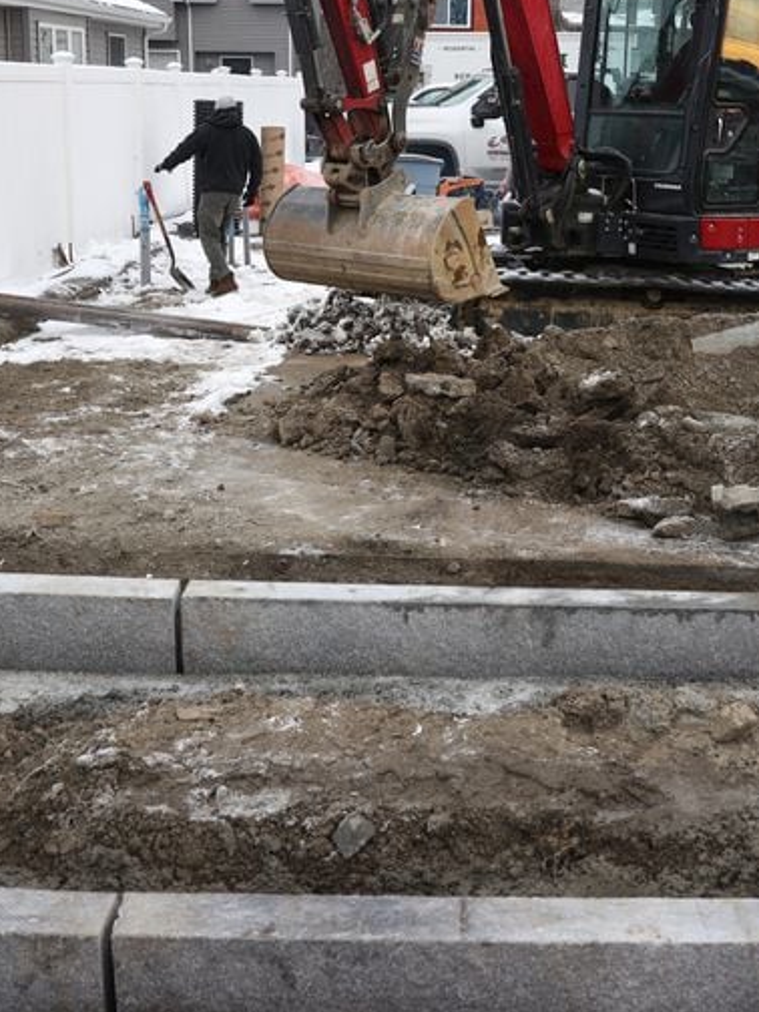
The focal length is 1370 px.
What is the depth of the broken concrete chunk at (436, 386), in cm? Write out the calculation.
Edge pixels: (404, 381), (476, 388)
Physical size ≈ 40.5 cm
Size in pixels = √((476 - 404)² + (388 - 381)²) = 72 px
Depth = focal length · physical size / size in pixels = 1370 · 40.5 / 72 = 770.6 cm
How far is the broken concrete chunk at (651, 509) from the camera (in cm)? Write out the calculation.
Edge pixels: (610, 513), (691, 505)
Physical size ≈ 38.2 cm
Size in pixels = √((691 - 610)² + (513 - 505)²) = 81 px
Depth = focal length · physical size / size in pixels = 1370 · 38.2 / 81 = 646.1 cm
